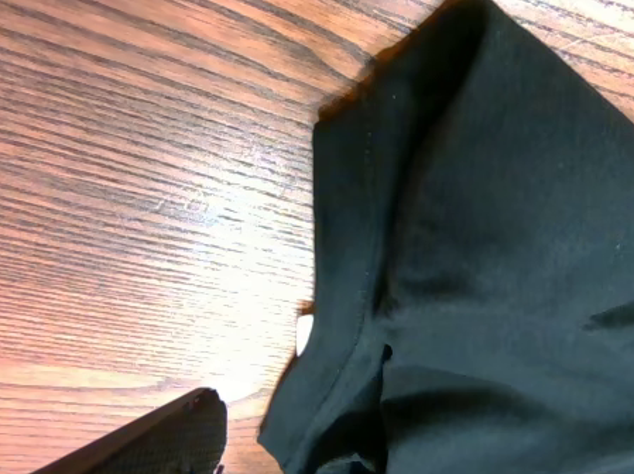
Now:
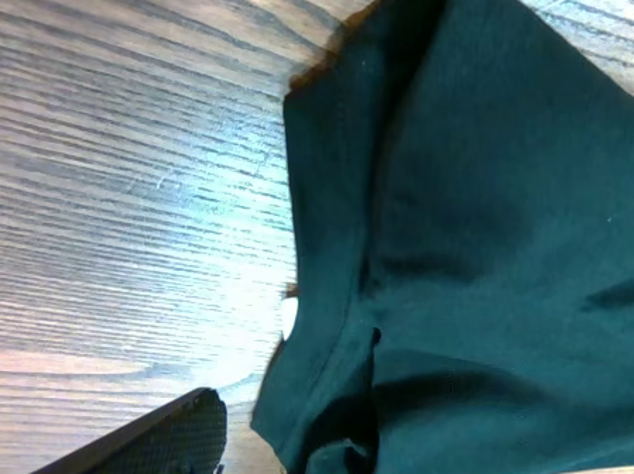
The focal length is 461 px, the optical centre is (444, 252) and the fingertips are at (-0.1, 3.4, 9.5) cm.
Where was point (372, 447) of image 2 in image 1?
[380, 462]
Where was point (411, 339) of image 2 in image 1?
[421, 356]
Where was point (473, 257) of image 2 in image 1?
[488, 279]
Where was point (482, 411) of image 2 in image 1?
[487, 427]
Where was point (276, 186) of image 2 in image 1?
[300, 208]
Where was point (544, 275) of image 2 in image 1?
[552, 297]
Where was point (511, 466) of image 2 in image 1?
out of view
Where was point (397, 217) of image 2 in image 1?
[419, 242]
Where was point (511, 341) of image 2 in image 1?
[518, 358]
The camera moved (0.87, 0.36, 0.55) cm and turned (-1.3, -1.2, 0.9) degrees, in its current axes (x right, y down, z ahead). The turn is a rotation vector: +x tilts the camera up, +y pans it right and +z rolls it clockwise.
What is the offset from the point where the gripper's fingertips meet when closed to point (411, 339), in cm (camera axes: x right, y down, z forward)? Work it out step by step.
In image 1: (421, 356)
Lens distortion: small
With the camera's turn undone = (421, 356) rotated by (1.3, 1.2, -0.9) degrees = (432, 345)
Parallax in x = 432 - 411 = 21 px
Pixels from centre = 432 - 444 = -12 px
Depth = (focal length * move right - pixels from centre * move ahead) / parallax = (461 * 0.87 - (-12) * 0.55) / 21 = (401.07 - (-6.6)) / 21 = 407.67 / 21 = 19.4 cm
Right of the camera = (x - centre x) * depth / focal length = (411 - 444) * 19.4 / 461 = -1.4 cm
Down from the camera = (y - centre y) * depth / focal length = (339 - 252) * 19.4 / 461 = 3.7 cm
Offset = (right, down, depth) - fingertips = (-1.4, 3.7, 19.4) - (-0.1, 3.4, 9.5) = (-1.3, 0.3, 9.9) cm
Between the fingers? no
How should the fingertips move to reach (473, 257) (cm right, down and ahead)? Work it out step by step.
In image 1: (488, 279)
Lens distortion: small
With the camera's turn undone = (488, 279) rotated by (1.3, 1.2, -0.9) degrees = (498, 268)
Parallax in x = 498 - 473 = 25 px
Pixels from centre = 498 - 444 = 54 px
Depth = (focal length * move right - pixels from centre * move ahead) / parallax = (461 * 0.87 - 54 * 0.55) / 25 = (401.07 - 29.7) / 25 = 371.37 / 25 = 14.9 cm
Right of the camera = (x - centre x) * depth / focal length = (473 - 444) * 14.9 / 461 = 0.9 cm
Down from the camera = (y - centre y) * depth / focal length = (257 - 252) * 14.9 / 461 = 0.2 cm
Offset = (right, down, depth) - fingertips = (0.9, 0.2, 14.9) - (-0.1, 3.4, 9.5) = (1.0, -3.2, 5.4) cm
Between the fingers? no
